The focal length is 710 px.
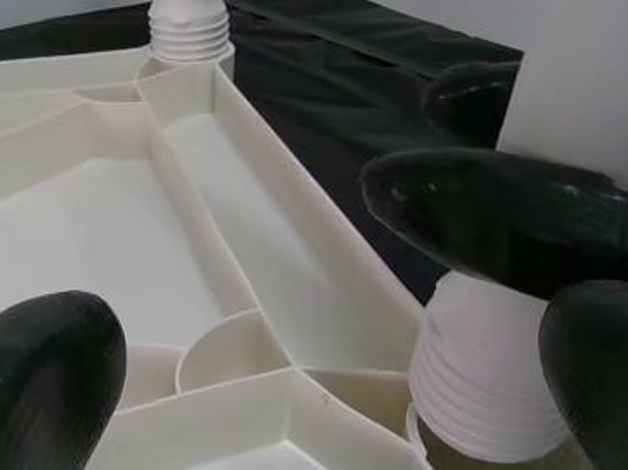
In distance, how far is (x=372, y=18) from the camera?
1.790 feet

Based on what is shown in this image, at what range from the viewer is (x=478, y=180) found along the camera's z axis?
12.7 centimetres

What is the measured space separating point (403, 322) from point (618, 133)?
0.370 ft

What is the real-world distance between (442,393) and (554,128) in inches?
2.80

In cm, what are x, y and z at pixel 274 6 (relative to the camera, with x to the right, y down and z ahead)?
(-3.3, -18.6, 57.6)

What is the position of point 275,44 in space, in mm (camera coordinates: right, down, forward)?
(-28, -138, 512)

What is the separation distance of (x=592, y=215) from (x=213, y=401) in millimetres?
124

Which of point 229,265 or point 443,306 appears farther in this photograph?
point 229,265

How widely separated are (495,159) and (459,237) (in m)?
0.015

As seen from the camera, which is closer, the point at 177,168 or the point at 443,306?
the point at 443,306

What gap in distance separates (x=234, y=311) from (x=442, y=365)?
0.107m

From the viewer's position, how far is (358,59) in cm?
48.8

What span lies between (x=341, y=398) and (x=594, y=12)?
0.132 m

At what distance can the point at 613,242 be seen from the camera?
116mm

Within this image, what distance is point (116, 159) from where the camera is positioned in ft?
1.179

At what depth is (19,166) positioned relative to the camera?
0.337m

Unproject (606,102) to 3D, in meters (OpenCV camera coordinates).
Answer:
(0.051, -0.023, 0.126)

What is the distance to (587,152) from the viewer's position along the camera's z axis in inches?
5.14

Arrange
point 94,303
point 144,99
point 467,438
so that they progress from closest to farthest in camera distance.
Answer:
point 94,303
point 467,438
point 144,99

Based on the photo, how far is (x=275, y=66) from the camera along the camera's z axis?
18.95 inches

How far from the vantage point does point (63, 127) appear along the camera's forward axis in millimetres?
355

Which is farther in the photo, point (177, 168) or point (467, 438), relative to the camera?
point (177, 168)

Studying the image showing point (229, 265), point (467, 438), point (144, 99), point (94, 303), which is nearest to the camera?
point (94, 303)
